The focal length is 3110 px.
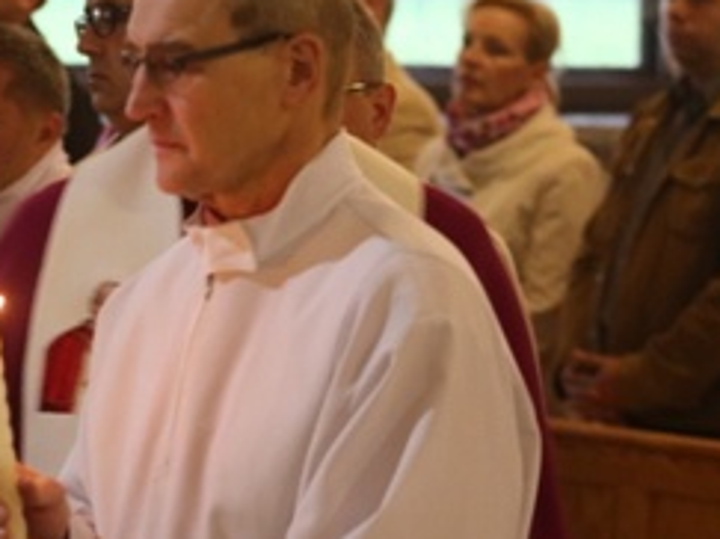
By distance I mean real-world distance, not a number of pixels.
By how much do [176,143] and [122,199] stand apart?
1.25 m

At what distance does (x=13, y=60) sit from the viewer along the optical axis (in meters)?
5.04

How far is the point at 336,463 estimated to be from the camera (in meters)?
2.84

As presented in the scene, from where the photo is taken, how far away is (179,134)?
9.74 ft

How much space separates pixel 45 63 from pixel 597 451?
1.96 m

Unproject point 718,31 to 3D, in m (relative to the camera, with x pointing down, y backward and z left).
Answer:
(-0.53, -7.00, -0.80)

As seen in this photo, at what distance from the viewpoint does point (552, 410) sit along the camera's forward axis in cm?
768

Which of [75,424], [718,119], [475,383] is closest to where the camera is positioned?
[475,383]

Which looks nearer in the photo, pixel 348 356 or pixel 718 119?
pixel 348 356

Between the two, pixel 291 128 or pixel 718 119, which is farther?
pixel 718 119

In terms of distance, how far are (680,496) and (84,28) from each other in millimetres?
2142

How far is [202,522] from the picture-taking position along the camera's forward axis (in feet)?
9.66

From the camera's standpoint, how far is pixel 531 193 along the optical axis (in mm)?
7652

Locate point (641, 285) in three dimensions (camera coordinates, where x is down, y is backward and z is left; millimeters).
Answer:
(36, -7013, -628)

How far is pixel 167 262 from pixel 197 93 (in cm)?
29

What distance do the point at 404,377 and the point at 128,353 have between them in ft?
1.33

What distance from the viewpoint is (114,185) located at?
4.23 m

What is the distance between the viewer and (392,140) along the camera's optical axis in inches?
289

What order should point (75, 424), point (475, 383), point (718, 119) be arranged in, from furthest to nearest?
point (718, 119)
point (75, 424)
point (475, 383)

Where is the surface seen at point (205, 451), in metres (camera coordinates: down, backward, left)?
(0.18, -2.99, 0.15)

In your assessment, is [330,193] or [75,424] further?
[75,424]

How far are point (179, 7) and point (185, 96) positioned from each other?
85mm

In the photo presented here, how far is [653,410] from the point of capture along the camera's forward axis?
6858mm
